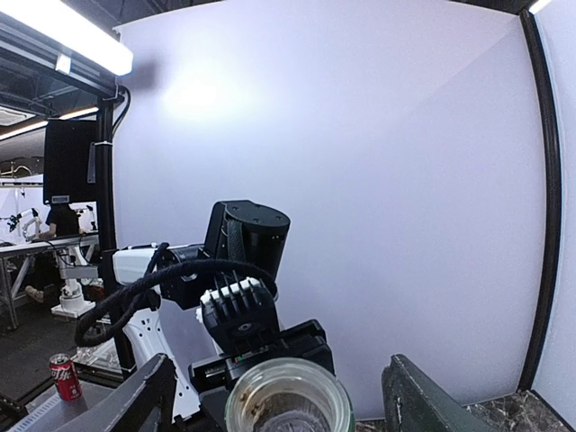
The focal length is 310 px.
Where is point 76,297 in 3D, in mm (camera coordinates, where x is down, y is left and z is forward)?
(335, 847, 1062)

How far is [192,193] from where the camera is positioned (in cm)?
59.5

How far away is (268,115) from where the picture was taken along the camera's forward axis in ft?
1.878

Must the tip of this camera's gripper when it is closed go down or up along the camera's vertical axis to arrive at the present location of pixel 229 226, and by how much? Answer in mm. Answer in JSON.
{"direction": "up", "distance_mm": 44}

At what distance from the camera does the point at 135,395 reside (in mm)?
65

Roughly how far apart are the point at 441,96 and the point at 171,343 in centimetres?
78.8

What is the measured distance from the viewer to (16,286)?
7.995 ft

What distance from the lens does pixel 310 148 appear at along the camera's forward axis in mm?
570

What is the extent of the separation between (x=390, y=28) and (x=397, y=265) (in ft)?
1.621

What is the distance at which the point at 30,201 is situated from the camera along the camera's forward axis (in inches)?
120.46

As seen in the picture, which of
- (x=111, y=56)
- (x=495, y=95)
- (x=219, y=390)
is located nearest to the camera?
(x=219, y=390)

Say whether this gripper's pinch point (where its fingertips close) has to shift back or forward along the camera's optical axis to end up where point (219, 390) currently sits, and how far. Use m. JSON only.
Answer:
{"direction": "forward", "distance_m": 0.086}

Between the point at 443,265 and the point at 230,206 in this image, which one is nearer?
the point at 230,206

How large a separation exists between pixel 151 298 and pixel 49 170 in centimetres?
47.5

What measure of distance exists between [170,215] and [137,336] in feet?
0.846

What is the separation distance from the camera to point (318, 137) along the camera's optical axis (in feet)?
1.861

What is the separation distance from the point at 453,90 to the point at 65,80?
761 mm

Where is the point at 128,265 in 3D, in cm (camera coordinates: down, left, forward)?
(7.0, 21.9, 40.6)

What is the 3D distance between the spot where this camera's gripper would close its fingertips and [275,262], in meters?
0.165

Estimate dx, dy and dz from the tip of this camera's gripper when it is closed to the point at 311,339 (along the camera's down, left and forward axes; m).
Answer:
(0.035, -0.022, 0.112)

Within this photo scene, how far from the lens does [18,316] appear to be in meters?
2.428

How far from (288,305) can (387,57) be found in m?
0.541

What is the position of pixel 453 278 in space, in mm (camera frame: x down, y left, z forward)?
(128, -360, 562)

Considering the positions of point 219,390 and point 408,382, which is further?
point 219,390

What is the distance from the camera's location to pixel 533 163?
0.529 m

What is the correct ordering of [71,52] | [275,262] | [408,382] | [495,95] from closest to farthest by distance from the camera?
[408,382]
[275,262]
[71,52]
[495,95]

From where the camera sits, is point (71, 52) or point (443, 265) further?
point (443, 265)
